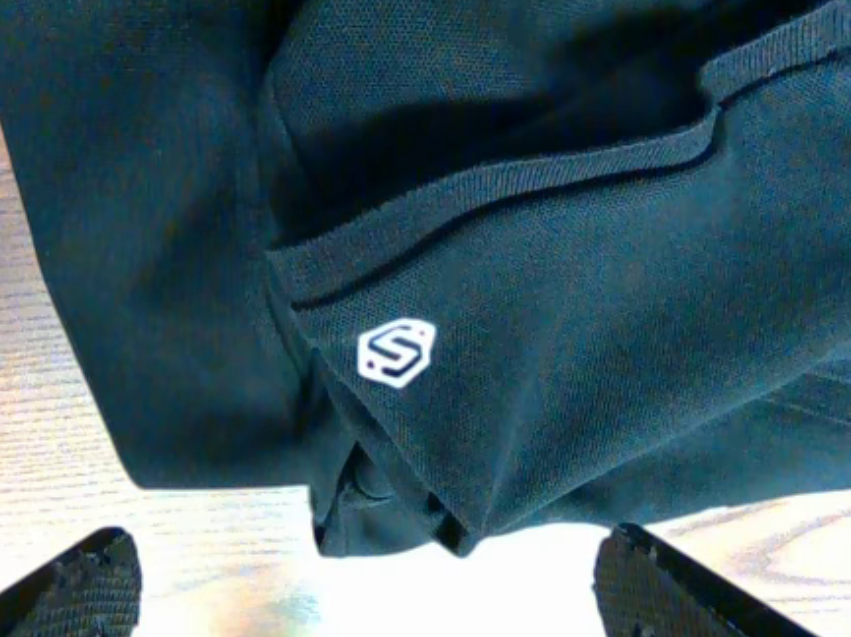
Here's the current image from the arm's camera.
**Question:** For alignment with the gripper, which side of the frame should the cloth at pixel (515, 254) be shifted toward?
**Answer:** Left.

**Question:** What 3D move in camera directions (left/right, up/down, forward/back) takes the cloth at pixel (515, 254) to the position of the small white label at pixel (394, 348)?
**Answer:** 0.028 meters to the left, 0.022 meters down, 0.005 meters forward.

